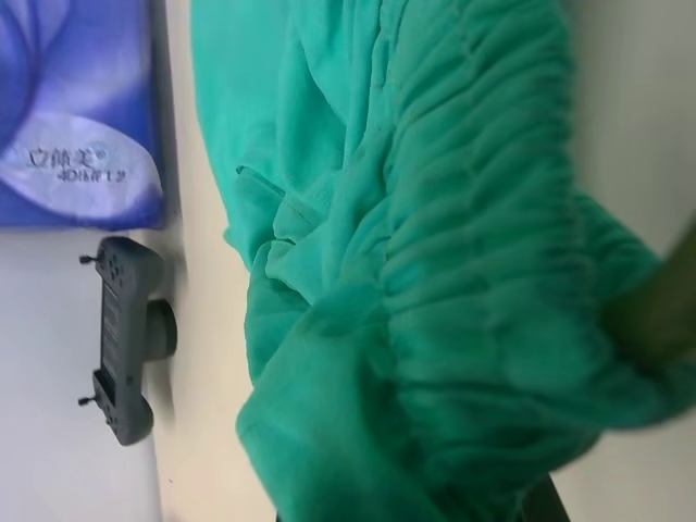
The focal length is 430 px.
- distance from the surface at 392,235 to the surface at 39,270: 48.2cm
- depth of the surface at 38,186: 34.2cm
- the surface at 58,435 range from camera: 45.1cm
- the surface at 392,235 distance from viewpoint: 9.6cm
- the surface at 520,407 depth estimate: 7.3cm
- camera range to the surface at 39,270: 44.4cm
